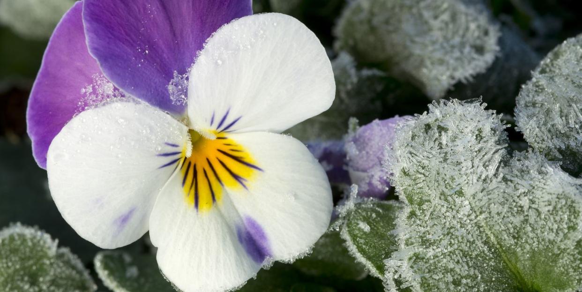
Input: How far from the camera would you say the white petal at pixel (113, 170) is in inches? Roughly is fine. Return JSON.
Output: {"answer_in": 4}
